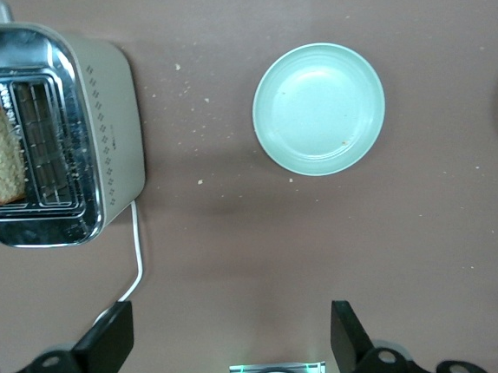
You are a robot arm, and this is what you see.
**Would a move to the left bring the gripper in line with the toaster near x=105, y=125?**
yep

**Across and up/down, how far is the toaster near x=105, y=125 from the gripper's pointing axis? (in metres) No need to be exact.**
It's 0.17 m left and 0.11 m up.

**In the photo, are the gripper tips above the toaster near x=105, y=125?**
Nope.

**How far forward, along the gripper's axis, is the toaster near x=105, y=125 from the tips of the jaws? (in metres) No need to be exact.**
About 0.24 m along the axis.

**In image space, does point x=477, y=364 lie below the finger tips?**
Yep.

